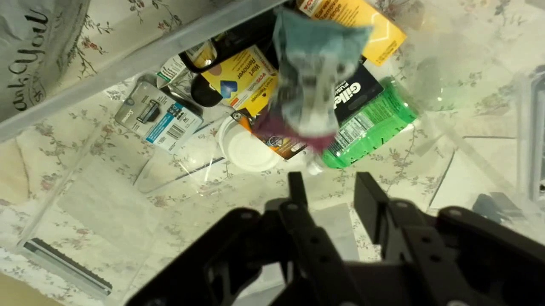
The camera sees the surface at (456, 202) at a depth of 654 millimetres.
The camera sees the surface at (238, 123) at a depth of 529 millimetres.
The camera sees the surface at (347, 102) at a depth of 474 millimetres.
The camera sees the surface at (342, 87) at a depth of 461 millimetres.
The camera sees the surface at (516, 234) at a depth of 107 millimetres.
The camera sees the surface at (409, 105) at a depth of 454 millimetres.
